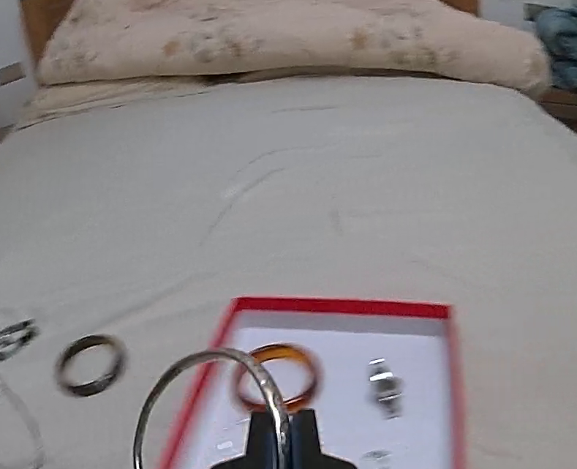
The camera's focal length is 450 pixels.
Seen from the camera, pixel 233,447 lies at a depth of 31.9 centimeters.
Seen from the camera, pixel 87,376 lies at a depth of 39.5 centimeters.
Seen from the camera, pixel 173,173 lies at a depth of 78.9 centimeters.
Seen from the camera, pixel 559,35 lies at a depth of 128.6 centimeters.
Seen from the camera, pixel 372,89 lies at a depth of 113.5 centimeters.
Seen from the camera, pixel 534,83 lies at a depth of 113.0 centimeters.
